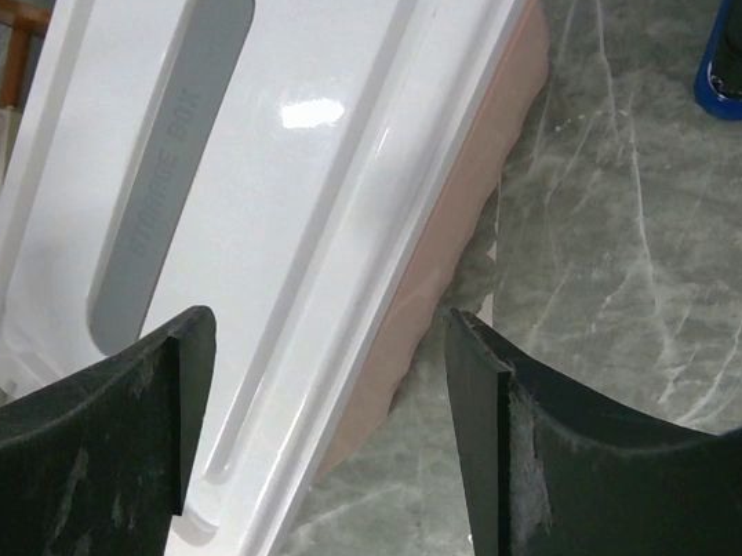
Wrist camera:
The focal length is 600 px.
Q1. Sideways move to line up with the white lid at x=384, y=3, please.
A1. Right 1.6 cm

Q2. The white lid at x=384, y=3 — depth?
A2. 20.0 cm

